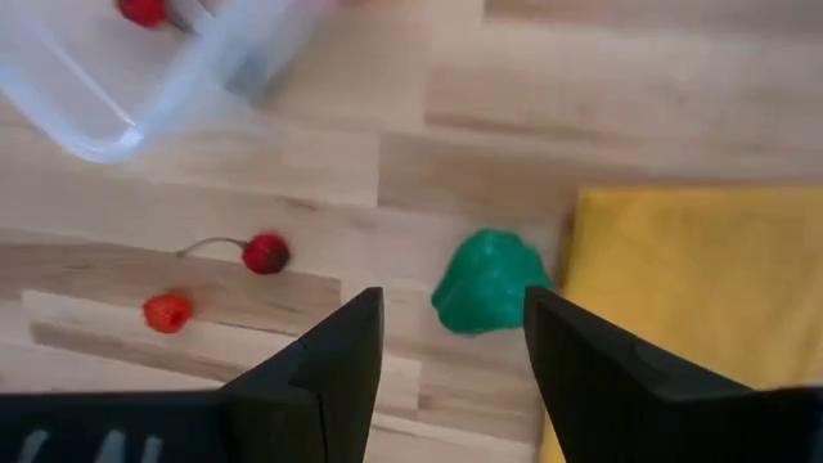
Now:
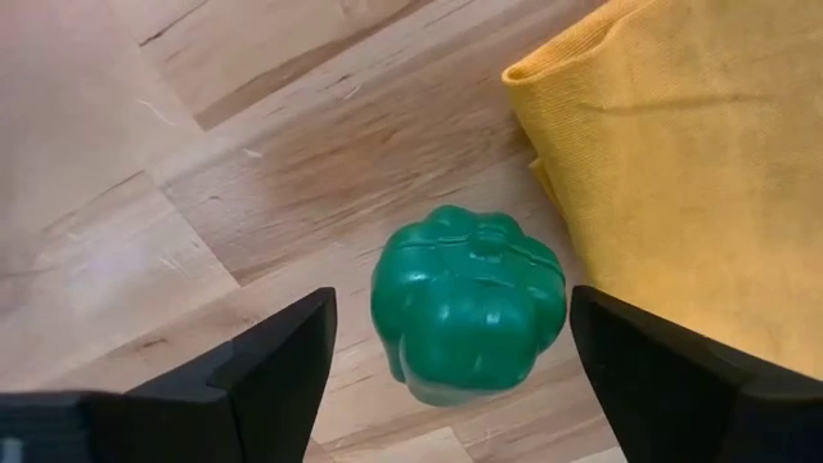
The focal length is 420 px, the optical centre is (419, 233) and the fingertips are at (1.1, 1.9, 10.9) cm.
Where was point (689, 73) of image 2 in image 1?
[658, 241]
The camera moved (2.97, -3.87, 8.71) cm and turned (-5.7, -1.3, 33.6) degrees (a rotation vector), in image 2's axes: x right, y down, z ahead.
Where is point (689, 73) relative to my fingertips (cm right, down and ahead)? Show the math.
Same point in image 1: (658, 241)
Lens distortion: small
With the camera's turn undone = (658, 241) rotated by (5.7, 1.3, -33.6) degrees = (626, 60)
Parallax in x = 626 - 689 = -63 px
Pixels from centre = 626 - 419 = 207 px
Depth = (focal length * move right - pixels from centre * move ahead) / parallax = (420 * 2.97 - 207 * 8.71) / (-63) = (1247.4 - 1802.97) / (-63) = -555.57 / (-63) = 8.8 cm
Right of the camera = (x - centre x) * depth / focal length = (689 - 419) * 8.8 / 420 = 5.7 cm
Down from the camera = (y - centre y) * depth / focal length = (73 - 233) * 8.8 / 420 = -3.4 cm
Offset = (right, down, depth) - fingertips = (5.7, -3.4, 8.8) - (1.1, 1.9, 10.9) = (4.6, -5.3, -2.1) cm
Would the fingertips close on that exact spot? no
